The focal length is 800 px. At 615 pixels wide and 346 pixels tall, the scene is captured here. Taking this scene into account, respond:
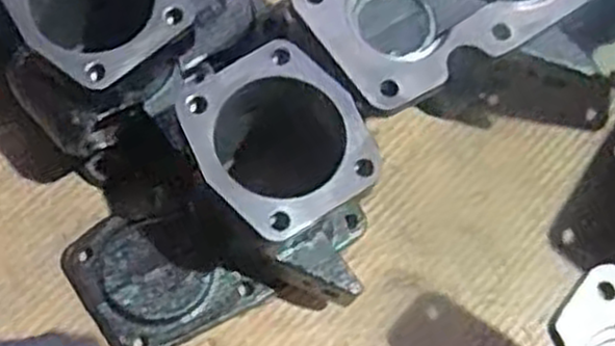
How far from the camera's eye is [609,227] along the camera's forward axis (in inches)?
22.96

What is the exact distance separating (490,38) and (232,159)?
179 millimetres

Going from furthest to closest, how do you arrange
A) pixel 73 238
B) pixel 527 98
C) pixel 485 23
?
1. pixel 527 98
2. pixel 73 238
3. pixel 485 23

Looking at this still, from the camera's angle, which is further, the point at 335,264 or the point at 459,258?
the point at 459,258

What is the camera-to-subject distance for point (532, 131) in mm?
603

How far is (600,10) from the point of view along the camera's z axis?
2.082 feet

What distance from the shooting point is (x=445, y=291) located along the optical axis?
1.821 feet

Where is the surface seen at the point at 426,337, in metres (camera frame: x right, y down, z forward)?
(0.078, 0.110, 0.542)

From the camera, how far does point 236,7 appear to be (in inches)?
23.01

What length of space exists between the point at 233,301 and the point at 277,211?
11.6 centimetres

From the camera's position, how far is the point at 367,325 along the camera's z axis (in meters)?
0.540

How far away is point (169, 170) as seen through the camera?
539mm

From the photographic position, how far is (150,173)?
54.1cm

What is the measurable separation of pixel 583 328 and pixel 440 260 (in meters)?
0.148

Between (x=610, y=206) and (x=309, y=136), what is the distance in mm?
222

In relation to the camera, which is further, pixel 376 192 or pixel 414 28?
pixel 376 192

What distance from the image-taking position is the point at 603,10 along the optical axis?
0.635 m

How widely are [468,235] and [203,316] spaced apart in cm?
19.4

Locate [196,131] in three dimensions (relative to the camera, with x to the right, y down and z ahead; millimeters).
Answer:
(-61, -23, 435)

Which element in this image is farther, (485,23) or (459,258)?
(459,258)

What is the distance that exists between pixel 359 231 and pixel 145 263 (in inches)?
5.83

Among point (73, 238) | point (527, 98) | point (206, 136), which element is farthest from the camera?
point (527, 98)

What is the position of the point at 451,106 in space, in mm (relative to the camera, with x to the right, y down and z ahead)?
(102, -47, 591)
